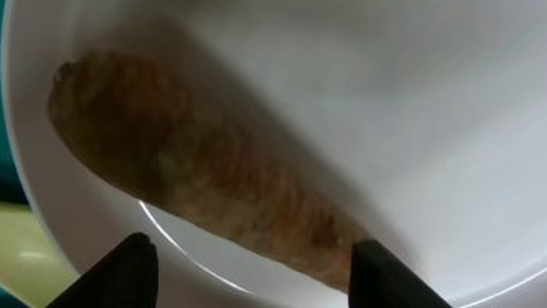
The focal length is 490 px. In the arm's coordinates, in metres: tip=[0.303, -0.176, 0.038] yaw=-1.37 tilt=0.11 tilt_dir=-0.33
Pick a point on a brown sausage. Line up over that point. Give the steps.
Brown sausage: at (162, 145)
Spot straight below the gripper: (248, 214)
Offset right in the picture ≈ -0.018 m
Offset up in the picture ≈ 0.019 m
Picture right, in the arm's axes = (cos(yaw), sin(yaw)) = (cos(-1.37), sin(-1.37)) = (0.199, -0.980)
Picture up, in the arm's axes = (-sin(yaw), cos(yaw)) = (0.980, 0.199)
Move = offset right * picture right + offset up * picture up = -0.018 * (0.199, -0.980) + 0.019 * (0.980, 0.199) = (0.015, 0.021) m
New position = tip + move = (0.303, -0.176) + (0.015, 0.021) = (0.318, -0.155) m
Distance to move = sqrt(0.015^2 + 0.021^2) = 0.026 m
Lined up before the move (within 0.02 m)? 0.026 >= 0.02, so no
